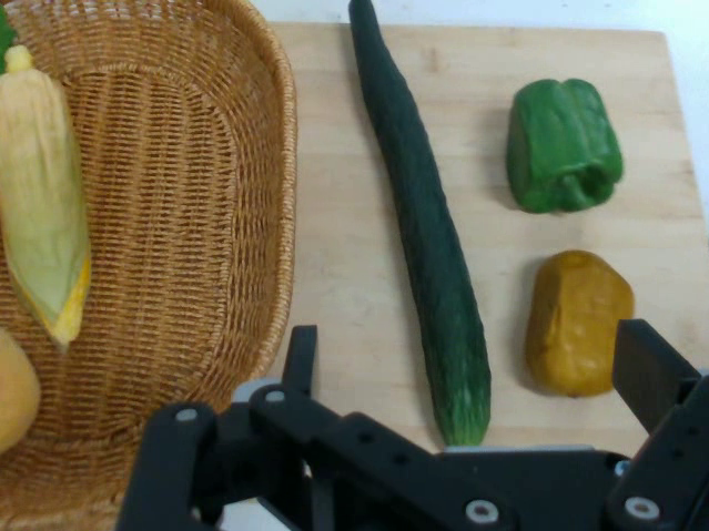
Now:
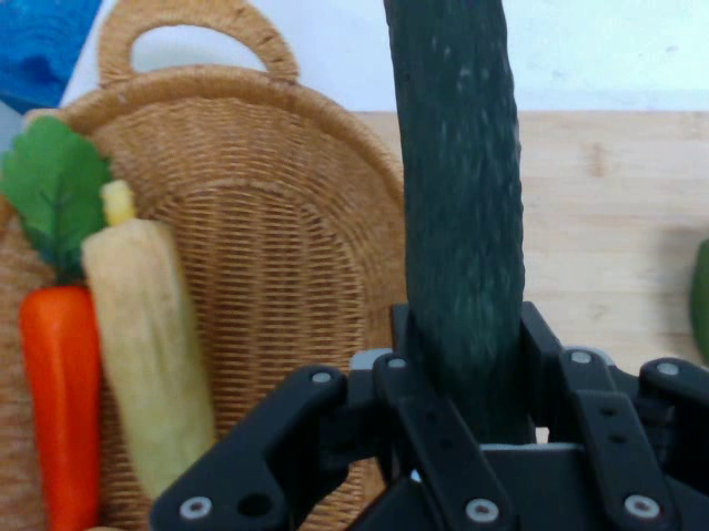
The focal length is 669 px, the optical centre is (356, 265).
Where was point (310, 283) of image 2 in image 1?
[189, 144]
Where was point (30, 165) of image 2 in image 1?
out of view
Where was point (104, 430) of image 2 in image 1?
out of view
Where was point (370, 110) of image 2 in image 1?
hidden
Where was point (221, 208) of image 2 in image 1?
[112, 86]
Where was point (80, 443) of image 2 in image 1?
out of view
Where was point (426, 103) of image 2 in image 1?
out of view
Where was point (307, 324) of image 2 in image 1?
[184, 176]
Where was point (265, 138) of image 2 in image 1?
[154, 25]
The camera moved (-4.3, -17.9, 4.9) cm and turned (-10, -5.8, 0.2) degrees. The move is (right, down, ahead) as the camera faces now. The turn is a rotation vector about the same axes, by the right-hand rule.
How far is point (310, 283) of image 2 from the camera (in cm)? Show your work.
In image 1: (189, 144)
Lens distortion: small
Corrected for the turn = (189, 144) rotated by (10, 5.8, -0.2) degrees = (253, 22)
Parallax in y = 22 - 283 = -261 px
Pixels from centre = 22 - 265 = -243 px
Depth = (focal length * move down - pixels from centre * move ahead) / parallax = (669 * (-17.9) - (-243) * 4.9) / (-261) = (-11975.1 - (-1190.7)) / (-261) = -10784.4 / (-261) = 41.3 cm
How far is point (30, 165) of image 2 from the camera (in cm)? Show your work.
In image 1: out of view, so can't triangulate
Estimated depth ~ 36.5 cm
